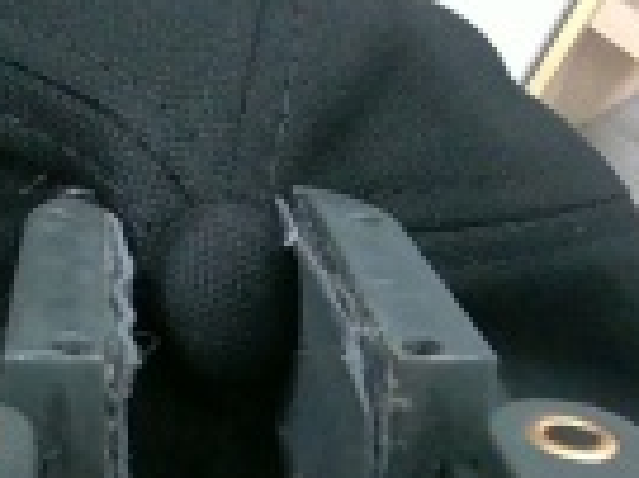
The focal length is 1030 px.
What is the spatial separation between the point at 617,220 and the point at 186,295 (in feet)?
0.227

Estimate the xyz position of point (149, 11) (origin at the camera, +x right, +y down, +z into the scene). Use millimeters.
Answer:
(-23, -31, 136)

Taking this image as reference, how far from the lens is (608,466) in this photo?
0.072m

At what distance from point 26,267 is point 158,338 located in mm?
21

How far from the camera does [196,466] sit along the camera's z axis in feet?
0.358

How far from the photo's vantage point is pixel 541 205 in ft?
0.466

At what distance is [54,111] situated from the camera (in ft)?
0.378

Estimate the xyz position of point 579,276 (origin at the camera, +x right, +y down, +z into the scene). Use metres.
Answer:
(0.032, 0.005, 0.139)

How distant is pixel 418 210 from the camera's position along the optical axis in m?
0.135

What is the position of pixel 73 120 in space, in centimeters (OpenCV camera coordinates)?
(-2.8, -1.4, 11.4)

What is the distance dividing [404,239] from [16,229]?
46mm

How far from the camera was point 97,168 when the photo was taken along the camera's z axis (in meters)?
0.113

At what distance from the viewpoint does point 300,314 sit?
103 millimetres

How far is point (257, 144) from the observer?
120 millimetres

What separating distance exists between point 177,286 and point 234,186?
0.056 feet

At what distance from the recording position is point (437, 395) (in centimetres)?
8.0
